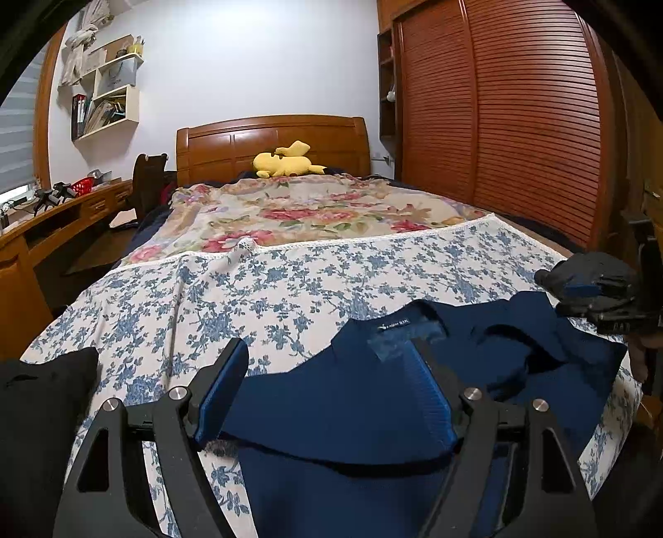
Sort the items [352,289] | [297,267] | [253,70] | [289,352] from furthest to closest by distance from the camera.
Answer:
[253,70] > [297,267] > [352,289] > [289,352]

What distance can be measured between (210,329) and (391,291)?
11.94 inches

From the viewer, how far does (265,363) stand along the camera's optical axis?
0.29m

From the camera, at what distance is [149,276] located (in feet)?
1.56

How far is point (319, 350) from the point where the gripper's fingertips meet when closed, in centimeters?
19.1

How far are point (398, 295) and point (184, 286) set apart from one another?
0.39 meters

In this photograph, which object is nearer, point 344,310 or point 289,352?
point 289,352

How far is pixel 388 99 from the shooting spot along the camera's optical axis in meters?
1.46

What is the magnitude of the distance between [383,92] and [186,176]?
159.2cm

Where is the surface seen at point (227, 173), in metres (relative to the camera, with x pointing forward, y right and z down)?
(1.500, -0.652, -0.699)

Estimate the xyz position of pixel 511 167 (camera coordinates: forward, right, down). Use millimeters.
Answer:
(794, 778, -470)

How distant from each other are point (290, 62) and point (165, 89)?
3.065 feet

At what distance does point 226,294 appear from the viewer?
0.43 meters

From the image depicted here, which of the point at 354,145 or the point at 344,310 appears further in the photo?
the point at 354,145

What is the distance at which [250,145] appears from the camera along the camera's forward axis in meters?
1.50

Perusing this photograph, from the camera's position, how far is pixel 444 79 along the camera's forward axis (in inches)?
37.73

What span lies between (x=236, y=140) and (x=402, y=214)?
125.7 cm

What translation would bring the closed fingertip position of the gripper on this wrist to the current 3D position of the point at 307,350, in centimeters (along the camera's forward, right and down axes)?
(18.2, -2.3, 5.5)

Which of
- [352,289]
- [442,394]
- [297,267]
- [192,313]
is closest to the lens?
[442,394]

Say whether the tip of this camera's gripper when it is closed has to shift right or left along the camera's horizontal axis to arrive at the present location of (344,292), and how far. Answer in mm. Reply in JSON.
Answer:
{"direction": "right", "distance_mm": 32}

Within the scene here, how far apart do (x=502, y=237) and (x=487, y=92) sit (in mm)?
747

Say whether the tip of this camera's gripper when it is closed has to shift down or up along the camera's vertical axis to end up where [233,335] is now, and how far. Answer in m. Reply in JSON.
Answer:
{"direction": "down", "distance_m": 0.043}

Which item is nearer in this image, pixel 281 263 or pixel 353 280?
pixel 353 280

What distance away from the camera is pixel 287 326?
1.173ft

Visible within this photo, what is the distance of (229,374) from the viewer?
0.09 metres

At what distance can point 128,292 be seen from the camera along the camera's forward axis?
421 millimetres

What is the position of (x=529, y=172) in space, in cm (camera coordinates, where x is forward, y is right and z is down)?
(71.1, 80.7, -42.4)
